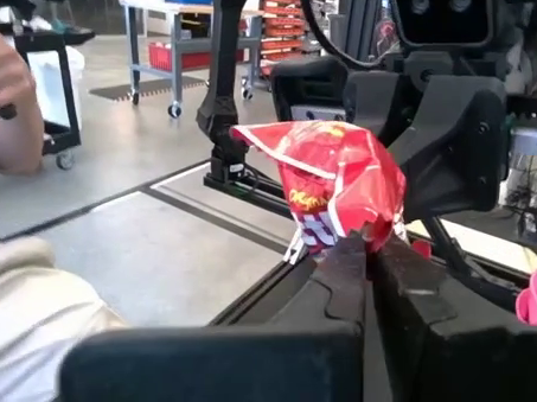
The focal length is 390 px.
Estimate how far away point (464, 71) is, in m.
0.17
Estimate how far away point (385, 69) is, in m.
0.19
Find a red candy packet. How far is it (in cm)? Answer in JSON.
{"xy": [343, 178], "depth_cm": 11.5}
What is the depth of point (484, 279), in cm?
56.0
